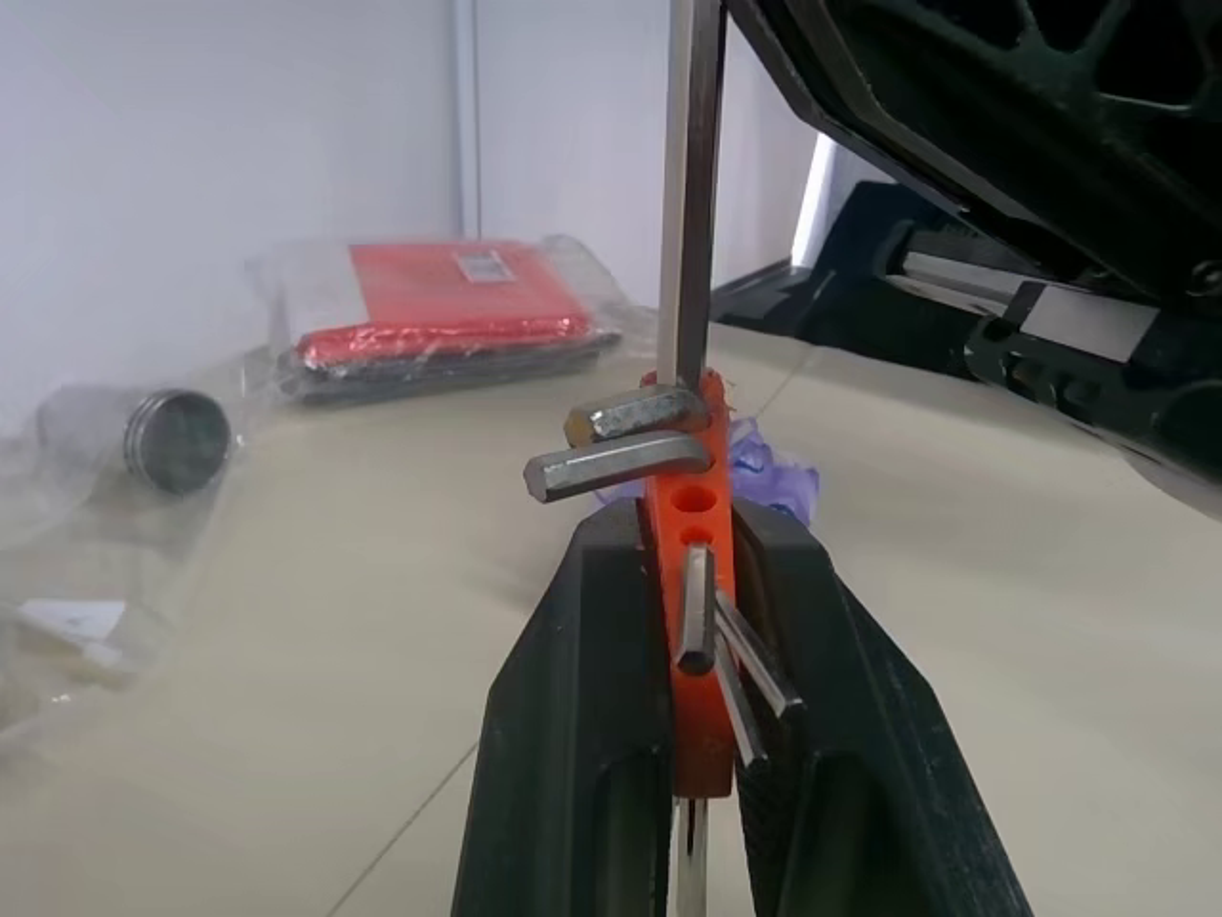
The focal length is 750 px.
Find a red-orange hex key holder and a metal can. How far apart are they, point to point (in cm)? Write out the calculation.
Red-orange hex key holder: at (690, 516), depth ≈ 7.9 cm
Metal can: at (165, 440), depth ≈ 38.7 cm
Offset across the image ≈ 24.2 cm
Depth offset = 38.7 − 7.9 = 30.8 cm
Distance = √(offset across the image² + depth offset²) = √(24.2² + 30.8²) = 39.2 cm
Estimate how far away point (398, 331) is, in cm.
49.9
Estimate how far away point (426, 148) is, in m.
0.899
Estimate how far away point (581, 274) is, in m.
0.653
